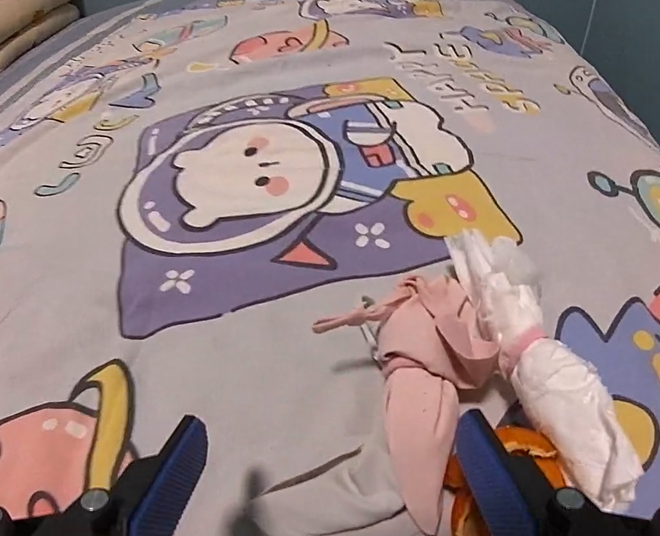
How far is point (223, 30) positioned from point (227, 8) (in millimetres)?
228

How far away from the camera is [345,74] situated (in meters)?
0.385

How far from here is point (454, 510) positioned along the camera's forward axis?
12.0cm

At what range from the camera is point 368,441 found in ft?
0.463

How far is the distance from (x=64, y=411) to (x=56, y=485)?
0.130ft

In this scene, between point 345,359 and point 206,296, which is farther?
point 206,296

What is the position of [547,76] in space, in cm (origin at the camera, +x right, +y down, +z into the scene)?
(27.4, -25.4, 41.1)

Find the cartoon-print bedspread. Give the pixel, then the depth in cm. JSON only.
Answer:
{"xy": [264, 343], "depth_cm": 18.4}

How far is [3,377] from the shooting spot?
0.569 ft

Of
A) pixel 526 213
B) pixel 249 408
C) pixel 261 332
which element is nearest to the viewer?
pixel 249 408

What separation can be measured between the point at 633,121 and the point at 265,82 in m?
0.447

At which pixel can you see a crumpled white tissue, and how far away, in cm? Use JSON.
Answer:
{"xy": [554, 368], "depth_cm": 12.1}

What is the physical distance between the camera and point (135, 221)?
25.1 cm

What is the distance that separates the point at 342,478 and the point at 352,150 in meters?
0.228

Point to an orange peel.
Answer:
[484,530]

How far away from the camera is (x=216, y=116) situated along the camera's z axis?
13.43 inches

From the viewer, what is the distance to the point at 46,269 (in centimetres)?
23.0

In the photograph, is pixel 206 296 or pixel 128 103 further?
pixel 128 103

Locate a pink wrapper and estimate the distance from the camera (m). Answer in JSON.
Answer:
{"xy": [416, 394], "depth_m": 0.137}

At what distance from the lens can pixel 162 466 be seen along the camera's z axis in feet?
0.266

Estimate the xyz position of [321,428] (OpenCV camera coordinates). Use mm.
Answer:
(-4, 66, 155)
